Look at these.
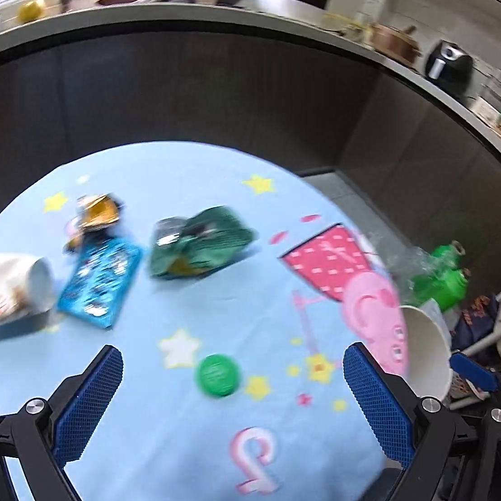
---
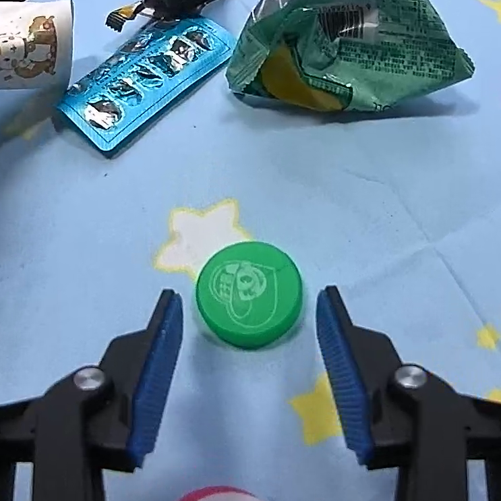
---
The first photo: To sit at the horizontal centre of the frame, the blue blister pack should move right.
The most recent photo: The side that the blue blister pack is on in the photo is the left.
